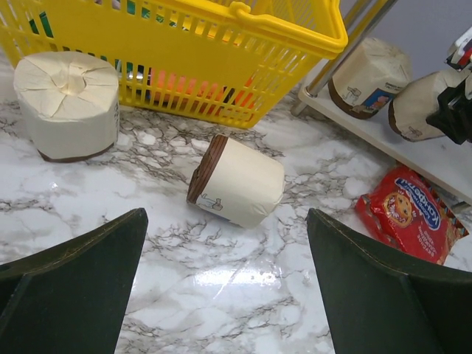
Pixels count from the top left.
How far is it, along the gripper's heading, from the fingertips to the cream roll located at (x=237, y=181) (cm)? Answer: 15.8
